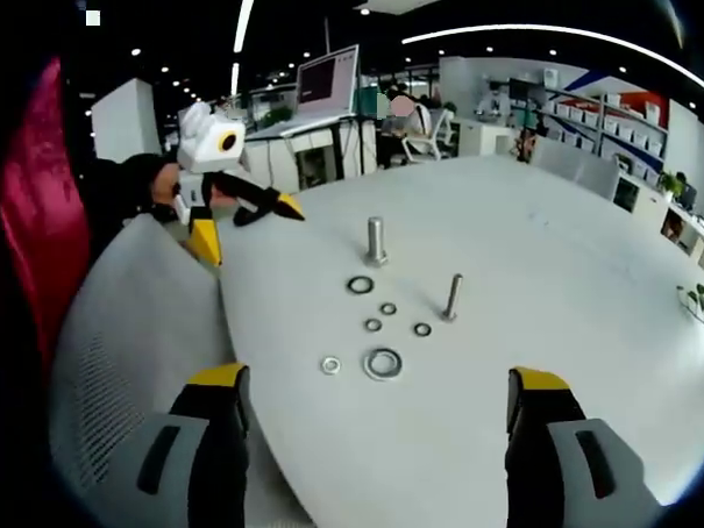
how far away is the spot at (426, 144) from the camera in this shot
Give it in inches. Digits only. 79
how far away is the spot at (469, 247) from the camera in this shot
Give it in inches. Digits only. 14
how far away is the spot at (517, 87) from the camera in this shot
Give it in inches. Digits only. 87
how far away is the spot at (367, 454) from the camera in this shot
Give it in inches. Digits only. 6
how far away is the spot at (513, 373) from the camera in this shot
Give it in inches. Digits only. 3
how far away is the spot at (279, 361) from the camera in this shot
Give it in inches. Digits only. 9
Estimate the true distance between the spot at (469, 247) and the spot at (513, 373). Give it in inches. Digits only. 12
